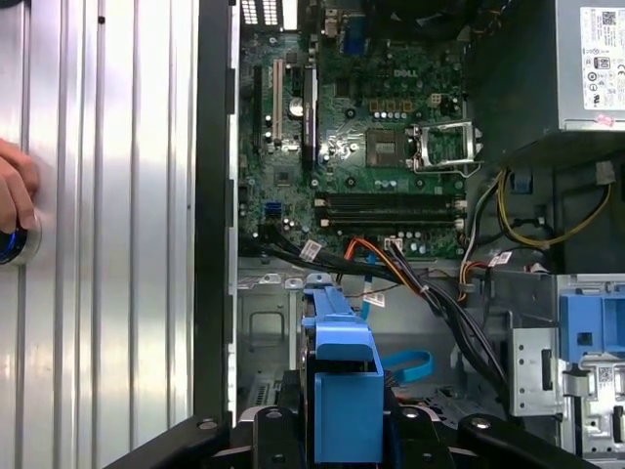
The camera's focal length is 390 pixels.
Query: Tell me if the spot at column 573, row 136 is farther away than the spot at column 210, row 375.
Result: yep
Query: From this vantage point, how far off is the spot at column 163, row 327 (centimetres)?
Result: Roughly 41.9 cm.
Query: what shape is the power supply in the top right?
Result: boxy and rectangular
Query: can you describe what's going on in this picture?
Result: an open desktop computer case is seen from above, with a green circuit board, bundles of cables and a metal power supply box inside. a gripper with blue and black parts reaches in from the bottom edge. on the left, part of a person's hand rests over a ridged silvery surface.
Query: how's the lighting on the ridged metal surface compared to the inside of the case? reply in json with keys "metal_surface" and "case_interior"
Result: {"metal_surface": "bright with shiny reflections", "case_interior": "darker, with some shadowy areas"}
Query: Along the viewing direction, how far away is the motherboard at pixel column 361, row 147 (centimetres)?
Result: Roughly 41.8 cm.
Query: what is distance of the spot at column 456, row 45 to the camera
Measure in centimetres.
Result: Maybe 41.7 cm.
